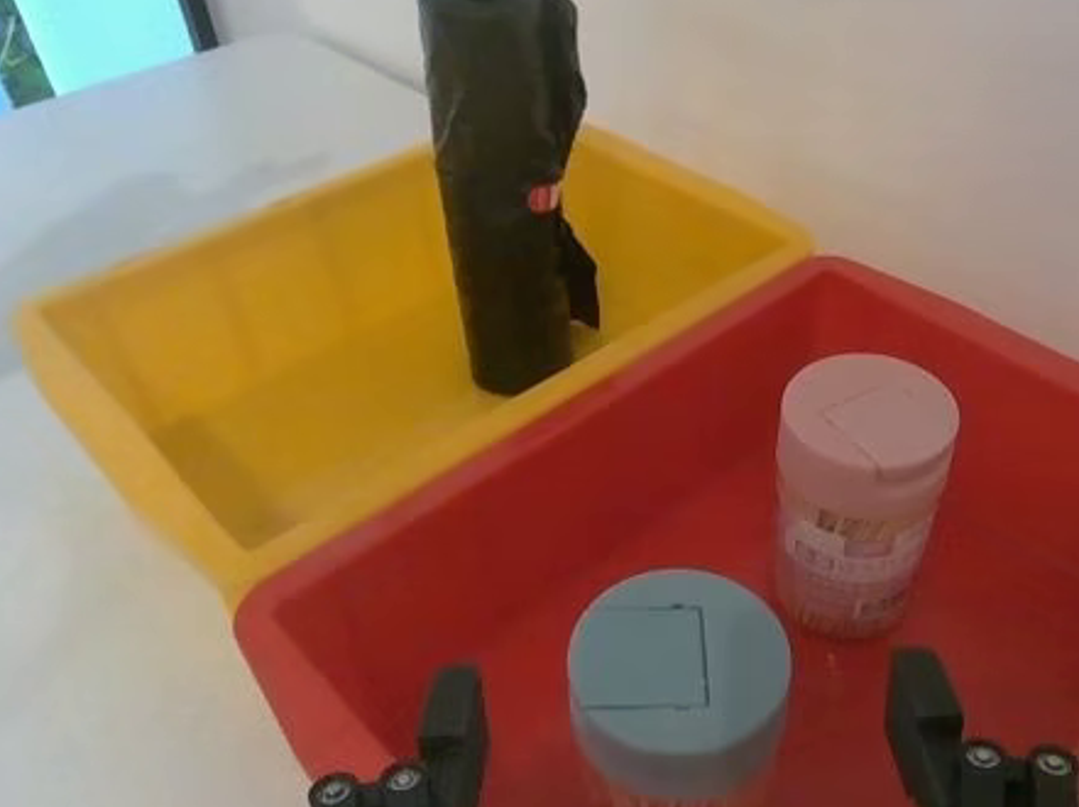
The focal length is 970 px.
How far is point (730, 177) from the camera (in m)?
0.468
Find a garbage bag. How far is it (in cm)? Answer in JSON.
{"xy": [507, 167], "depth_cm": 32.2}
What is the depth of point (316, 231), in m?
0.390
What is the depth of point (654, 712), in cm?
19.9
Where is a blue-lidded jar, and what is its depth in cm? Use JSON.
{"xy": [681, 663], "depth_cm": 20.7}
